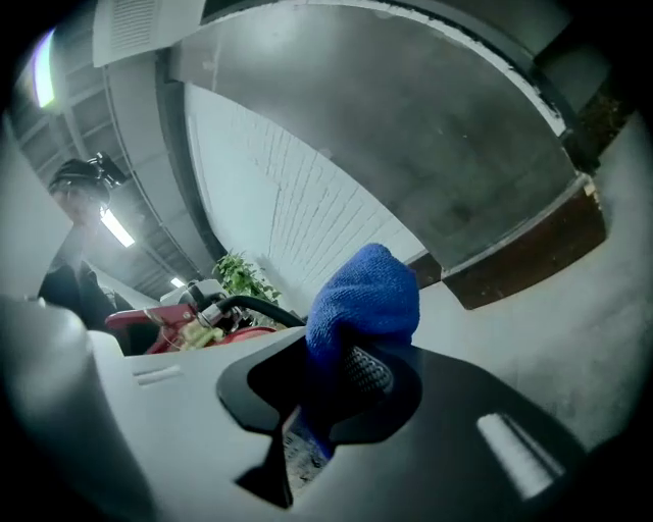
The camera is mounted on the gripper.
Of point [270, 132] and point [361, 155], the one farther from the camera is point [270, 132].
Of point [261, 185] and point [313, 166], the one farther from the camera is point [261, 185].
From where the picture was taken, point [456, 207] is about 10.0 inches away.
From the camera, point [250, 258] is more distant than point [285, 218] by 42.9 inches.
